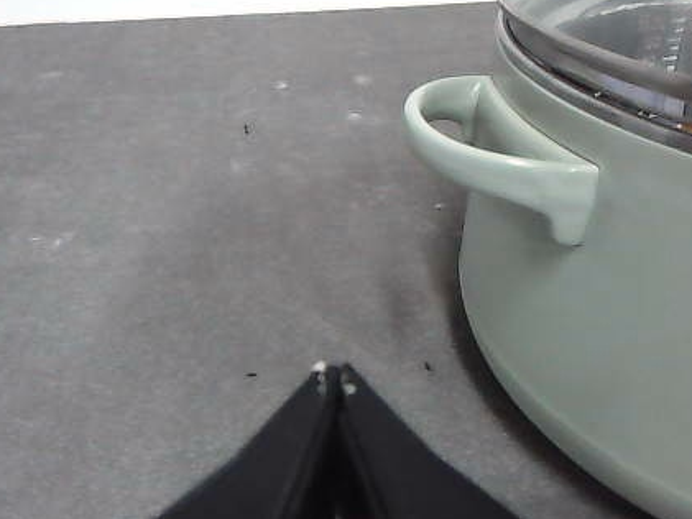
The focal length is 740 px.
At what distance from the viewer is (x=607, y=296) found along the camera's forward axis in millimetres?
209

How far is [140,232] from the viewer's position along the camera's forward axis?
401mm

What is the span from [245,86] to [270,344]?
1.016 ft

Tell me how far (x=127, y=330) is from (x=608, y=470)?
20.6 centimetres

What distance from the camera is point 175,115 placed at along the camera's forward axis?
531mm

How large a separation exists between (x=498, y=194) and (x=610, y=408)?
2.88 inches

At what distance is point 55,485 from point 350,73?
0.41 m

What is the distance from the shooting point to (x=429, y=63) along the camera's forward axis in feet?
2.00

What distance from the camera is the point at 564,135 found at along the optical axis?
0.679ft

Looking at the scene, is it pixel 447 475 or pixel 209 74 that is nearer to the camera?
pixel 447 475

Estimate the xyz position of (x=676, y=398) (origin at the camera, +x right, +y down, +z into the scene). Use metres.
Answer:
(0.089, 0.037, 0.205)

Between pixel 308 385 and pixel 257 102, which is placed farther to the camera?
pixel 257 102

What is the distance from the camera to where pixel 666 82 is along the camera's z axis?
0.574 feet

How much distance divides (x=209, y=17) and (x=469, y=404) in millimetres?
556

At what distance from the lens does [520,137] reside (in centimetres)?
22.0

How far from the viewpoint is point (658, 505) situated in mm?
224

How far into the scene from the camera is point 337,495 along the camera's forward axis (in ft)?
0.38

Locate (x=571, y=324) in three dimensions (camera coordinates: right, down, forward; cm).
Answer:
(6.7, 1.9, 22.4)

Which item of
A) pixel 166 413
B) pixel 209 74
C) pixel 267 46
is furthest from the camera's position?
pixel 267 46

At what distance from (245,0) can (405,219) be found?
42.5cm

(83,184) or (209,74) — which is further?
(209,74)

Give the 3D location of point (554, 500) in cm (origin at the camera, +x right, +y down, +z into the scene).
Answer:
(7.0, 8.1, 25.7)

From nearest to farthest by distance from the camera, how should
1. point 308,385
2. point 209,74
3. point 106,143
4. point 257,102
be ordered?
point 308,385 → point 106,143 → point 257,102 → point 209,74
